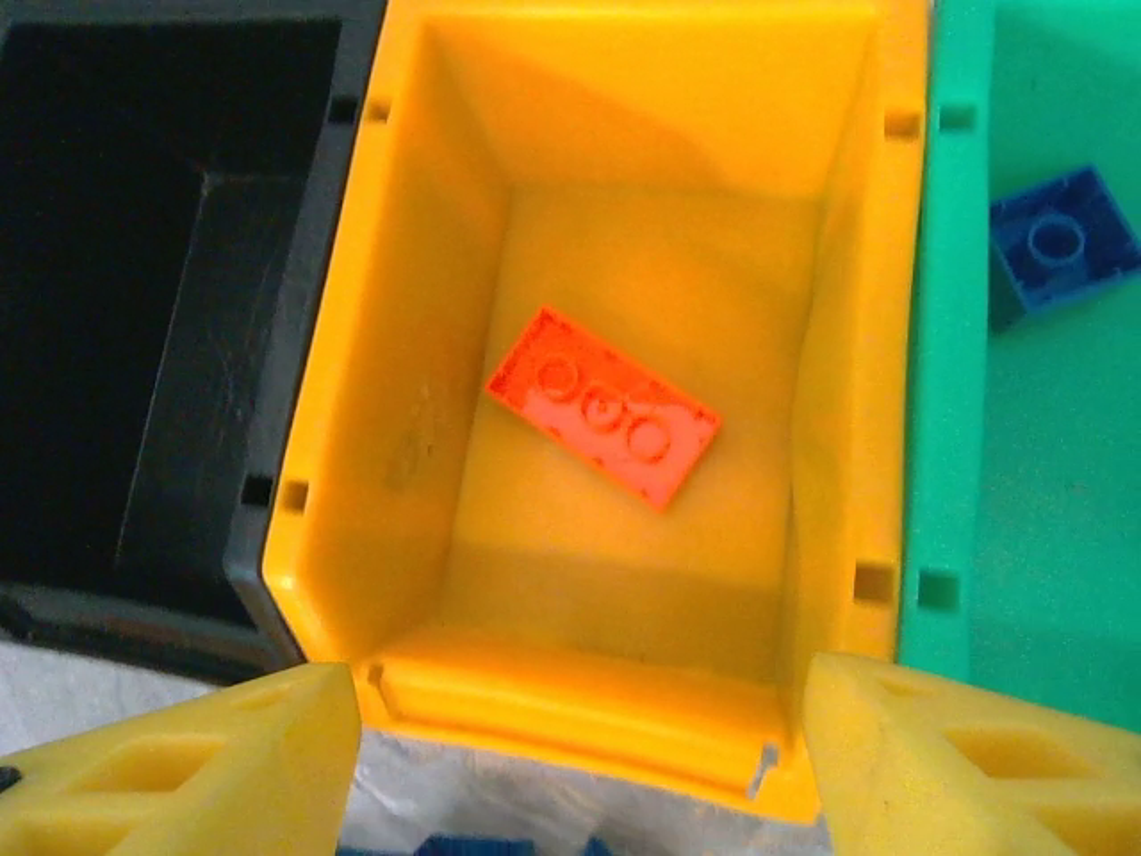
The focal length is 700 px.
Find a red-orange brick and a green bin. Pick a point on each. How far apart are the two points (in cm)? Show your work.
Red-orange brick: at (603, 407), depth ≈ 20.3 cm
Green bin: at (1052, 535), depth ≈ 18.4 cm
Difference across the image ≈ 12.4 cm
Depth difference = 20.3 − 18.4 = 1.9 cm
Total distance = √(difference across the image² + depth difference²) = √(12.4² + 1.9²) = 12.5 cm
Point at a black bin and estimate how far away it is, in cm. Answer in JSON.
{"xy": [161, 321], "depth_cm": 24.6}
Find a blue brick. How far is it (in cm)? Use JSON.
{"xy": [1065, 241], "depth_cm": 17.9}
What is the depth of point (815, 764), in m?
0.09
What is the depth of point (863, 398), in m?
0.13
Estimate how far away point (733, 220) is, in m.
0.22
